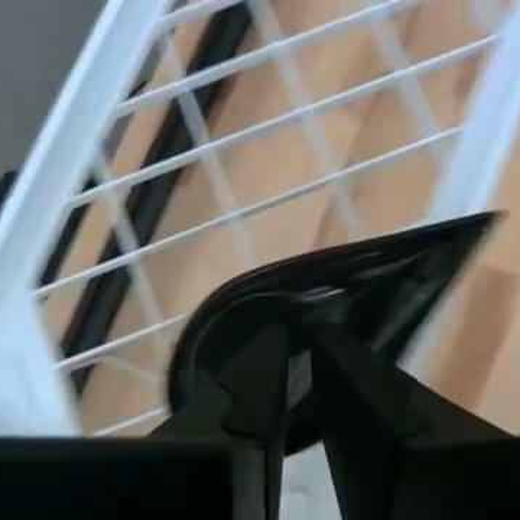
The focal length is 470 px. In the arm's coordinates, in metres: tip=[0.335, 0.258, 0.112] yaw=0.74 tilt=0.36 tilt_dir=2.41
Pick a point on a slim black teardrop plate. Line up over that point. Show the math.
Slim black teardrop plate: pixel (371, 282)
Spot straight below the gripper: (287, 297)
Gap right in the image ≈ 0.018 m
Gap up in the image ≈ 0.015 m
Image right, in the arm's axes = (cos(yaw), sin(yaw)) = (cos(0.74), sin(0.74)) = (0.738, 0.674)
Image up, in the arm's axes = (-sin(yaw), cos(yaw)) = (-0.674, 0.738)
Move = gap right × image right + gap up × image up = 0.018 × (0.738, 0.674) + 0.015 × (-0.674, 0.738) = (0.003, 0.023) m
Target = tip + move = (0.335, 0.258) + (0.003, 0.023) = (0.338, 0.281) m
Length of the move = √(0.003² + 0.023²) = 0.023 m
Lined up before moving (within 0.02 m)? 0.023 ≥ 0.02, so no
